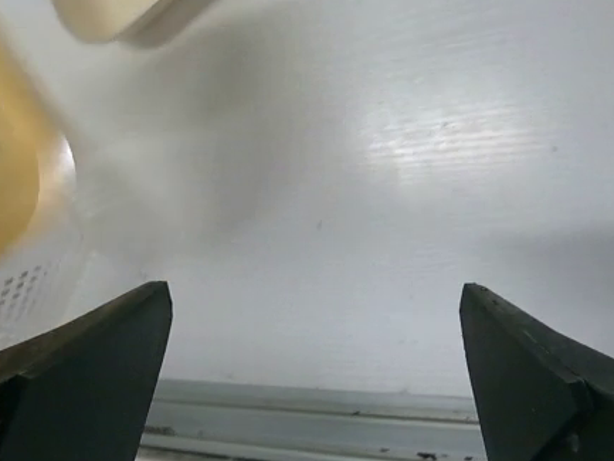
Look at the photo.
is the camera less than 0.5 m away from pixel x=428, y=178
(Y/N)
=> Y.
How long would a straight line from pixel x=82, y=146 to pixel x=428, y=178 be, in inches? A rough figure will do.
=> ~11 in
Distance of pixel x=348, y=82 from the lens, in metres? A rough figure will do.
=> Pixel x=348, y=82 sits about 0.33 m away.
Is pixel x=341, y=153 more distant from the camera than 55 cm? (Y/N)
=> N.
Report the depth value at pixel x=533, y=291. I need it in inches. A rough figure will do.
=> Roughly 11 in.
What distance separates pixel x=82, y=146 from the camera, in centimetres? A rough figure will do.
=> About 45 cm.
